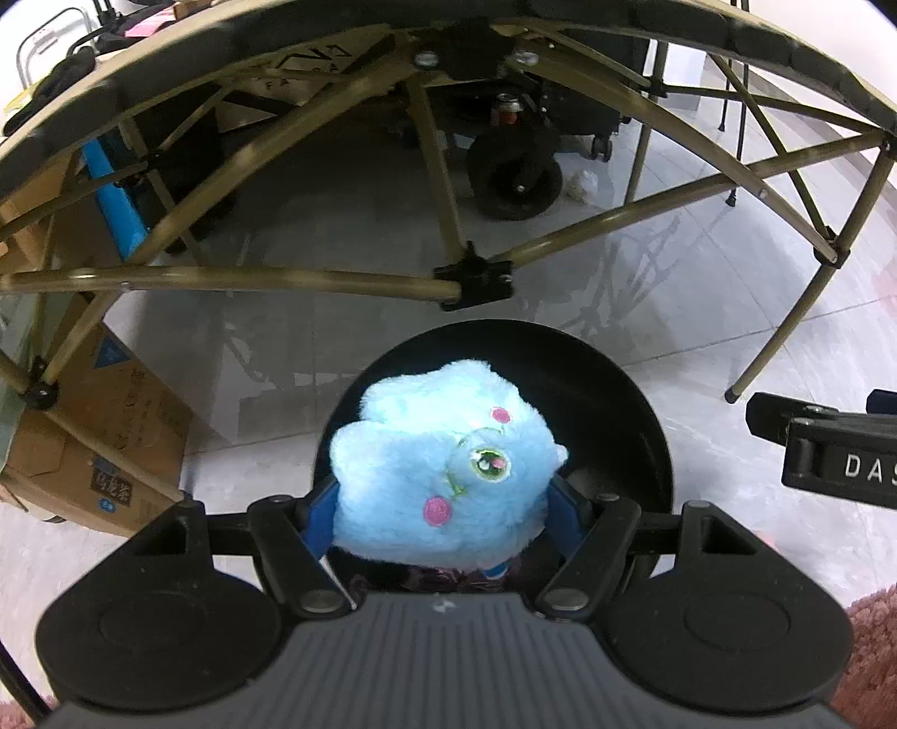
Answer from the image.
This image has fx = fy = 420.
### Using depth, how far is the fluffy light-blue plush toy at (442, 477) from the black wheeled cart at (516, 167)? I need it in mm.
My estimate is 678 mm.

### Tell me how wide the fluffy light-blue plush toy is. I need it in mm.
Probably around 76 mm.

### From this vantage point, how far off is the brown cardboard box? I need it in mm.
Roughly 438 mm from the viewpoint.

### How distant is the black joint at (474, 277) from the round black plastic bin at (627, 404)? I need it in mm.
Best guess: 131 mm.

